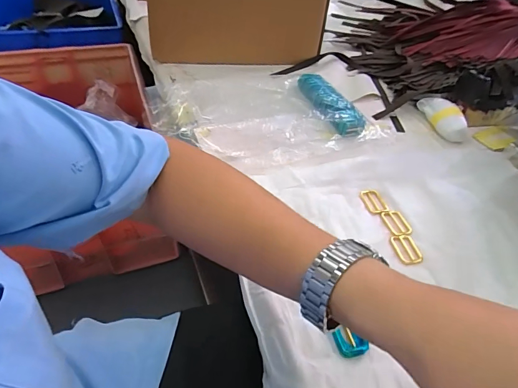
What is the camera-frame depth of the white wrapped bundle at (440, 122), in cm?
70.9
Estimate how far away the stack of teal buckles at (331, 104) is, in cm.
70.4
